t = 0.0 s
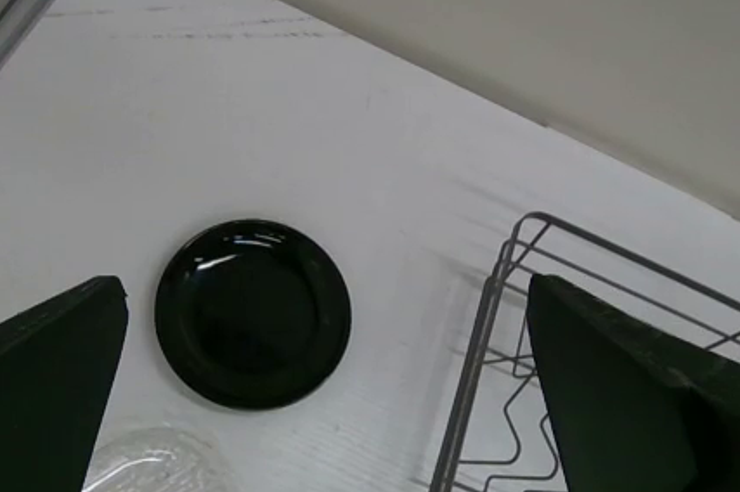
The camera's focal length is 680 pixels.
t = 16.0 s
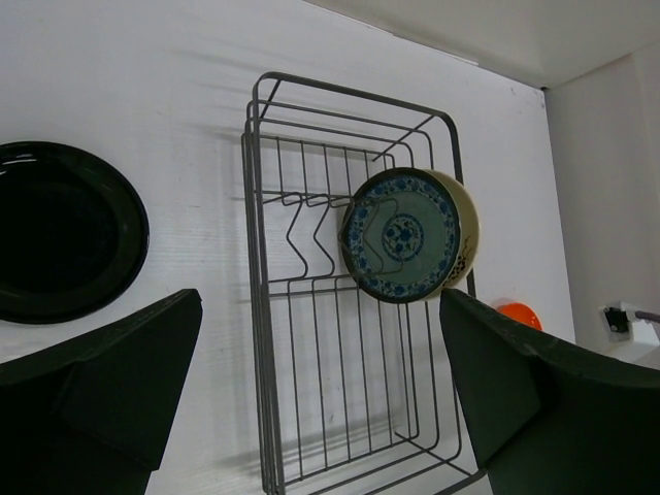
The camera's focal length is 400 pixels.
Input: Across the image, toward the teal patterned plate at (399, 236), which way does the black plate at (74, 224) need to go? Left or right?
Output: Right.
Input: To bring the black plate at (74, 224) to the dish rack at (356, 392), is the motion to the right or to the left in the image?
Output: Right.
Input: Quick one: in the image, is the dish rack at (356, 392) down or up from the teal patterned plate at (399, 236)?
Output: Down.
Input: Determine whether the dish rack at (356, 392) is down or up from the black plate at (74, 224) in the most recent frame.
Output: Down.
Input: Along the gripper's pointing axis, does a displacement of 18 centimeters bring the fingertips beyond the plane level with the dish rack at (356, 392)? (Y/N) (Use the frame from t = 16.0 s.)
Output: Y.
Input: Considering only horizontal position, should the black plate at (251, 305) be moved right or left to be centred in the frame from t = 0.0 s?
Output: Right.
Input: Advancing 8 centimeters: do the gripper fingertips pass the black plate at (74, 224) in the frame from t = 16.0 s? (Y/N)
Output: N.
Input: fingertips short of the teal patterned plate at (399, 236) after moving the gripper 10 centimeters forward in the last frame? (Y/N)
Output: Y.
